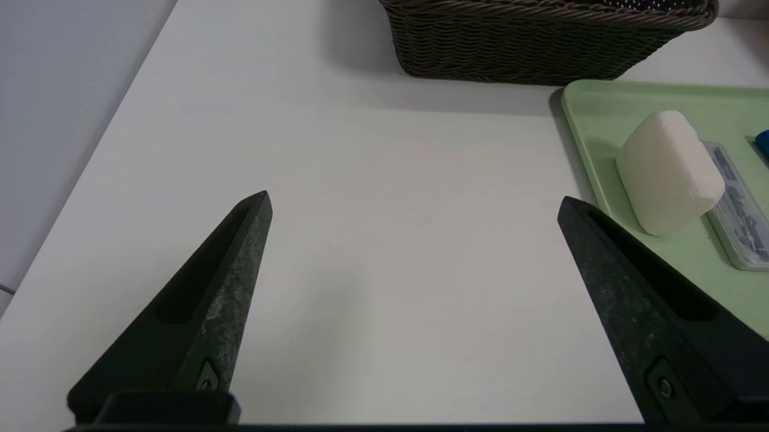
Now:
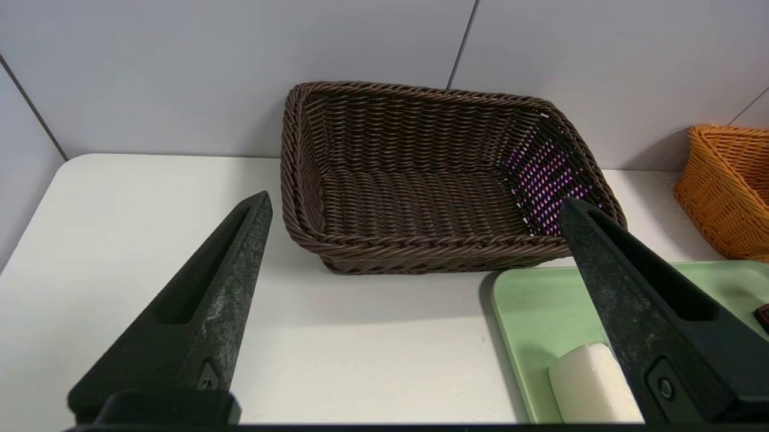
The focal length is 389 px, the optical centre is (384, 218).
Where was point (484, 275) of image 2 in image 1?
[554, 89]
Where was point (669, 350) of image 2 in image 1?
on the gripper
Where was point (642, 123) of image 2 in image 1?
out of view
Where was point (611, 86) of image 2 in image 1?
out of view
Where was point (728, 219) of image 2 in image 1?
out of view
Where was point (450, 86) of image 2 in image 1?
out of view
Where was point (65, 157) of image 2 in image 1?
out of view
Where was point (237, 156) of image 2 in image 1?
out of view
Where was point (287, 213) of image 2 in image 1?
out of view
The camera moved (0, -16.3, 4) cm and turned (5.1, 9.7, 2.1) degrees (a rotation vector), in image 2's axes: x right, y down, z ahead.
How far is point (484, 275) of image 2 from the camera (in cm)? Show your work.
Match in image 1: (554, 89)
Lens distortion: small
Corrected for the turn = (554, 89) rotated by (-5.1, -9.7, -2.1) degrees = (473, 128)
Parallax in y = 128 - 275 = -147 px
Pixels from centre = 128 - 218 = -90 px
Depth = (focal length * move down - pixels from centre * move ahead) / parallax = (389 * (-16.3) - (-90) * 4) / (-147) = (-6340.7 - (-360)) / (-147) = -5980.7 / (-147) = 40.7 cm
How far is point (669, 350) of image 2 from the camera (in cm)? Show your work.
Match in image 1: it moves with the camera, so can't triangulate
Depth by eye ≈ 7.5 cm
